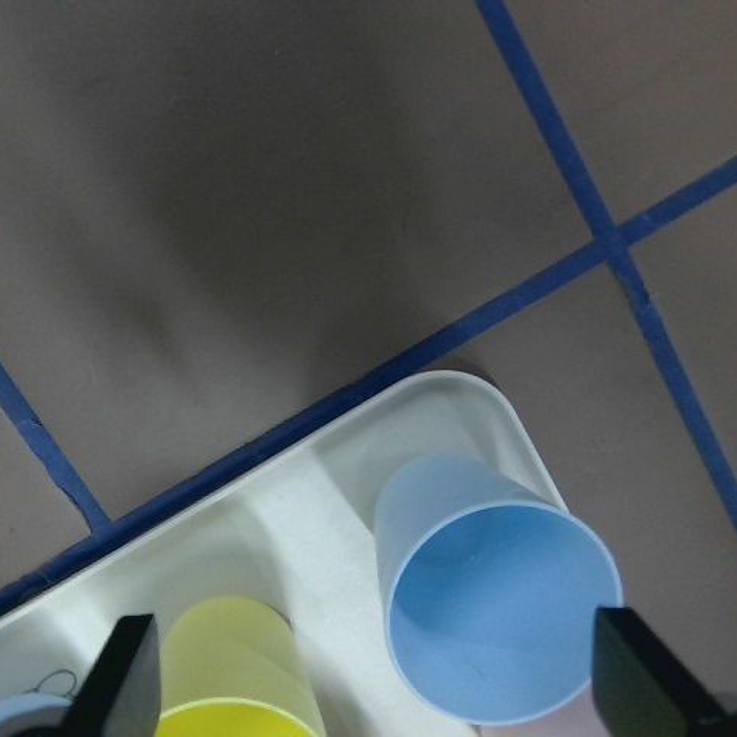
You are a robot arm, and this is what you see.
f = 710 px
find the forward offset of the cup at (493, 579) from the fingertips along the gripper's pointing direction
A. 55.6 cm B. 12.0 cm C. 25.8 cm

B

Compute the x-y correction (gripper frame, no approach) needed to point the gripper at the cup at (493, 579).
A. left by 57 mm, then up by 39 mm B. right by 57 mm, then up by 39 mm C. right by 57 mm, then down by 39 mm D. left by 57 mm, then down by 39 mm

C

